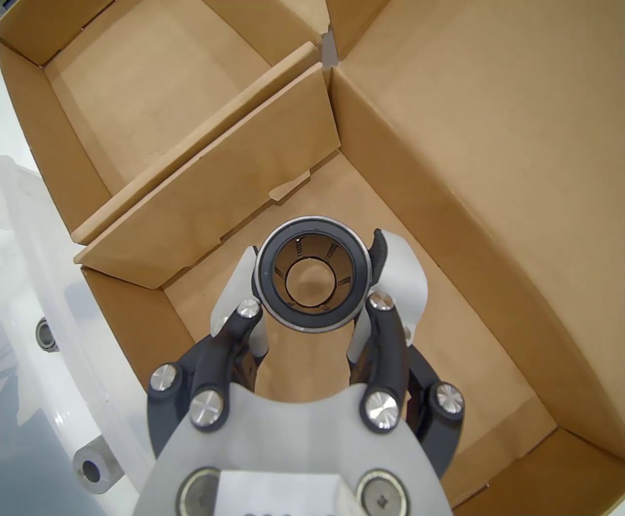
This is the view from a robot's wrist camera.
Input: From where this photo was taken, how far away is the cardboard box near (464,146) (inches)? Roughly is fine.
Output: 4 inches.
Input: Point (199,28) is how far from the camera (inches)? Roughly is fine.
Output: 9 inches.
Input: For the log: distance between point (93,342) and point (97,117) (inches)? Roughly is fine.
Output: 9 inches.
